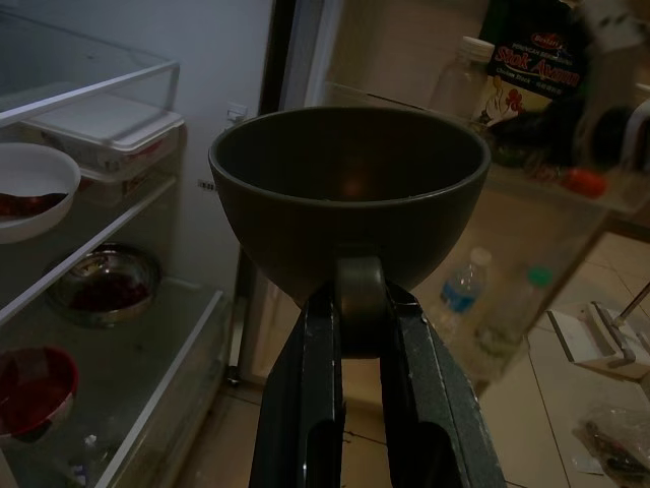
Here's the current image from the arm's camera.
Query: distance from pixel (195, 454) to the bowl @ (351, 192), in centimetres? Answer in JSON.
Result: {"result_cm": 75.4}
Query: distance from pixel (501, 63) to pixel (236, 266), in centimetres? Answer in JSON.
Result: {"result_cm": 50.5}
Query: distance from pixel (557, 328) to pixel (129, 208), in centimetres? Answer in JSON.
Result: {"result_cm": 129.7}
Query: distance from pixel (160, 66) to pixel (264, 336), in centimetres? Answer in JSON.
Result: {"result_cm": 51.1}
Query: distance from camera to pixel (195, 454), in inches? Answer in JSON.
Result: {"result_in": 29.9}
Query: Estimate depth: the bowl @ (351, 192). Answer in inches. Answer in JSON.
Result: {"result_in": 7.4}
